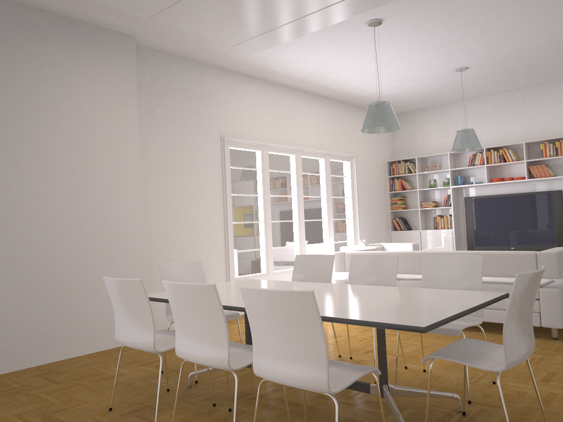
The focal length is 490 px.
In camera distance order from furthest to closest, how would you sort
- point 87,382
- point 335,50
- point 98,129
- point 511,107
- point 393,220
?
point 393,220, point 511,107, point 335,50, point 98,129, point 87,382

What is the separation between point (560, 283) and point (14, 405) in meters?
5.06

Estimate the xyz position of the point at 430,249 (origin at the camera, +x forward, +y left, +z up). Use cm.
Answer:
(951, -290, -95)

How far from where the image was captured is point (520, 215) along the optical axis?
8.62 metres

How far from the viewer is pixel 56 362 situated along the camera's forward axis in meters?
4.72

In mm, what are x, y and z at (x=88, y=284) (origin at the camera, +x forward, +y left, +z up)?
(5054, 1998, -873)

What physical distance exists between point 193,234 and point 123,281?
3.21 meters

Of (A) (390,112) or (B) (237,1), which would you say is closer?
(B) (237,1)

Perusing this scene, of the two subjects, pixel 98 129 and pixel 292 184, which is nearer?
pixel 98 129

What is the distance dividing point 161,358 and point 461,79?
22.7 feet

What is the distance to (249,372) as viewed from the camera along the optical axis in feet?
13.5

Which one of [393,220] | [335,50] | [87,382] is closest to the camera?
[87,382]

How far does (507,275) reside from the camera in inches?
194

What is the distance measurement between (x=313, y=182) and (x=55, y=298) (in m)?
4.69

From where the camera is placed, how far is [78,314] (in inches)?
195

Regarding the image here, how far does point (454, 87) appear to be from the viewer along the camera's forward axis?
8478 millimetres

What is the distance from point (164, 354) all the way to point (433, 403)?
1953 millimetres

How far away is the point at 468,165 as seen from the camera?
358 inches

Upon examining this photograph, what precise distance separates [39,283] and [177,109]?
2726 millimetres

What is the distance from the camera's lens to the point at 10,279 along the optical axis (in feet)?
14.8

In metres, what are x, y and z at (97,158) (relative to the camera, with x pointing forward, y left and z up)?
(5.22, 1.97, 0.45)

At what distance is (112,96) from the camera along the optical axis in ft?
17.7
